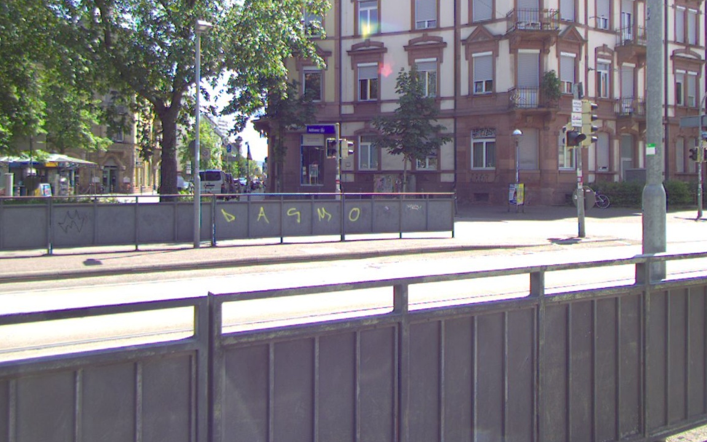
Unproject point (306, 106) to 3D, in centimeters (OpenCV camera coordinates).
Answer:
(-236, -556, 3008)

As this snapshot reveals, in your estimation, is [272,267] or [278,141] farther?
[278,141]

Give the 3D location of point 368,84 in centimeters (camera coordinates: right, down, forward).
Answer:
(96, -832, 3782)

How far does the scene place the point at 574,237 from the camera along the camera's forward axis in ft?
46.0

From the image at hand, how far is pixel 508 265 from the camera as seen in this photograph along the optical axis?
10.0 meters

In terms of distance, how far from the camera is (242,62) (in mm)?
19517

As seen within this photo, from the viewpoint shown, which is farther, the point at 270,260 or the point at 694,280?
the point at 270,260

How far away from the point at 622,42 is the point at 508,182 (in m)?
11.7

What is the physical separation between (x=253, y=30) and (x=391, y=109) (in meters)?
17.3

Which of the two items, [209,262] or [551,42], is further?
[551,42]

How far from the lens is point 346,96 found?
111ft

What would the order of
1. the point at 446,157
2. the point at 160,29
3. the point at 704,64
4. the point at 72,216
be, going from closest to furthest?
the point at 72,216 < the point at 160,29 < the point at 446,157 < the point at 704,64

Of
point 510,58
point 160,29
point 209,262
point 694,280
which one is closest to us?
point 694,280

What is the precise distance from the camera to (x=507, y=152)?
30.0 m

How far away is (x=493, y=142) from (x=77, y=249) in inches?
923

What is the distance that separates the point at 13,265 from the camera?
343 inches

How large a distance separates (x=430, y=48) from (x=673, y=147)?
1597cm

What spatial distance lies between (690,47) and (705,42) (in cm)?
190

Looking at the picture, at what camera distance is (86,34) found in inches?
690

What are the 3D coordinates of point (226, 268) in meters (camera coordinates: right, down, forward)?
(-1.98, 0.71, 9.52)

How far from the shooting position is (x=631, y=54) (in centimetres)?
3321

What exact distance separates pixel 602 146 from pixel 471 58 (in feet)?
28.6

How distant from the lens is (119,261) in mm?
9223
